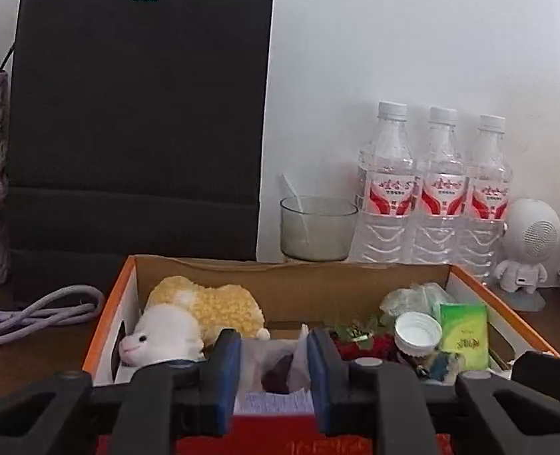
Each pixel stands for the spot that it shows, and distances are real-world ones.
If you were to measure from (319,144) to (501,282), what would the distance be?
0.290m

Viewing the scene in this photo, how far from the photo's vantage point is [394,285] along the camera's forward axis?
488 millimetres

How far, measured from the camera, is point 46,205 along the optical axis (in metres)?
0.447

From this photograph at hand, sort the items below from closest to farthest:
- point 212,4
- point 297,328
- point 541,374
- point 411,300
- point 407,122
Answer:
point 541,374 → point 212,4 → point 411,300 → point 297,328 → point 407,122

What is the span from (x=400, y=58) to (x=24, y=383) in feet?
1.658

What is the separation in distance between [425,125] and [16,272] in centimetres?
47.0

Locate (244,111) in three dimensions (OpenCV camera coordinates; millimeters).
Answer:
(-32, -102, 431)

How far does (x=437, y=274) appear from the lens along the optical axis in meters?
0.494

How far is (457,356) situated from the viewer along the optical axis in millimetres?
371

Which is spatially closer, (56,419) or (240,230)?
(56,419)

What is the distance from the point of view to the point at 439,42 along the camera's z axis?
53.5 cm

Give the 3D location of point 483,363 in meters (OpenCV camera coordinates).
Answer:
(0.177, 0.119, 0.399)

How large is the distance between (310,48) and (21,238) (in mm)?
368

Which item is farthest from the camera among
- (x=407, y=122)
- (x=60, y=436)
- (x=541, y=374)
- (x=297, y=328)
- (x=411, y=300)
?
(x=407, y=122)

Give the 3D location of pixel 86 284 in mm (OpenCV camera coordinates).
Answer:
(-193, 58, 469)

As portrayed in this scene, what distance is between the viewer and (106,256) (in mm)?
465

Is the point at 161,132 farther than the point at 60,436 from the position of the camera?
Yes

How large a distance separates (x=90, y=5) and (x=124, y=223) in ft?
0.692

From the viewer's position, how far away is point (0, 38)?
0.488 m

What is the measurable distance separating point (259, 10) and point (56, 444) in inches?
15.95

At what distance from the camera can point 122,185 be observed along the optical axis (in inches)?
17.69

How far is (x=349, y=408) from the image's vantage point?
0.094 meters

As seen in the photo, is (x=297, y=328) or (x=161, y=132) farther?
(x=297, y=328)
